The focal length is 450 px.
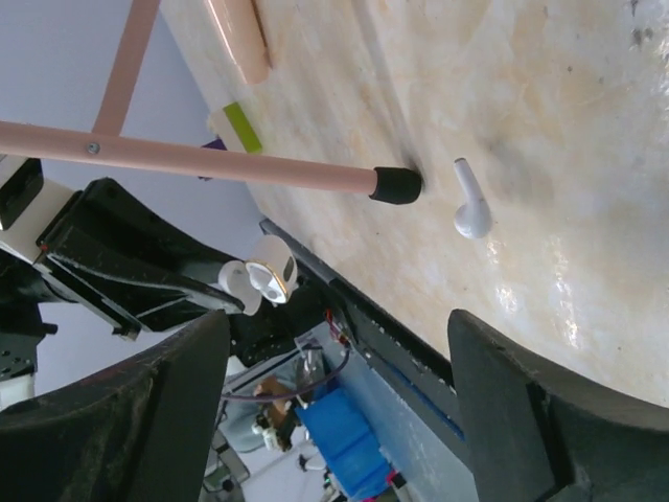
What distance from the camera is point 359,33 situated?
8.88 inches

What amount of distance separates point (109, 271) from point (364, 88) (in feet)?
0.644

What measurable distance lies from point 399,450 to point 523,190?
67.9cm

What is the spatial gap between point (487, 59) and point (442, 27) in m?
0.025

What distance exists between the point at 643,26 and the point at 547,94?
0.037m

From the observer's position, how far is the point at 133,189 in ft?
2.664

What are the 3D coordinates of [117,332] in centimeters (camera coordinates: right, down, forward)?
(-16.0, 6.0, 33.9)

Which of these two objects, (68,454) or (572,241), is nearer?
(68,454)

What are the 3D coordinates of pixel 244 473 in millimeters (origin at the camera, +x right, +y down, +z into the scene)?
(-210, 517, 1051)

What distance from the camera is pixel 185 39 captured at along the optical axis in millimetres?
645

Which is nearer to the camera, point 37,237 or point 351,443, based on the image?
point 37,237

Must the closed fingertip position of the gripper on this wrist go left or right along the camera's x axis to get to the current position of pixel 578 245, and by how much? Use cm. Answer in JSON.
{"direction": "right", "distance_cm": 8.8}

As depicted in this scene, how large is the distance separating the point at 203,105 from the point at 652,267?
2.602 feet

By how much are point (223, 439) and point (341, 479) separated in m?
0.278

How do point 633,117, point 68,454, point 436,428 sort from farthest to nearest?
point 436,428 → point 633,117 → point 68,454

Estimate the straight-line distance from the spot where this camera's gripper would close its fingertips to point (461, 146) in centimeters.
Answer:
9.9

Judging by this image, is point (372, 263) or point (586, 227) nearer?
point (586, 227)

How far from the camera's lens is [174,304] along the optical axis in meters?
0.331

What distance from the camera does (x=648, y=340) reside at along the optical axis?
0.506 ft

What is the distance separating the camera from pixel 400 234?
1.010 feet

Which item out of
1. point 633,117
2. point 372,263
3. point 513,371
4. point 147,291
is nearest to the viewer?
point 513,371

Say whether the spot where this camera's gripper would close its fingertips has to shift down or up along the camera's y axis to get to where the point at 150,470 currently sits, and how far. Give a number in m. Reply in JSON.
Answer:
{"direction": "down", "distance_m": 0.020}

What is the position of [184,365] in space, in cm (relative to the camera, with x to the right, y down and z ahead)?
(-3.5, 2.6, 10.5)

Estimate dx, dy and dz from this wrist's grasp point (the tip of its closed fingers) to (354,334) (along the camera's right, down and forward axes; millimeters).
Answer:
(25, 88, 445)

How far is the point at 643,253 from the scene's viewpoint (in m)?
0.139

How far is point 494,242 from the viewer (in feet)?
0.691

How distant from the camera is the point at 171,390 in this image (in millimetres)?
98
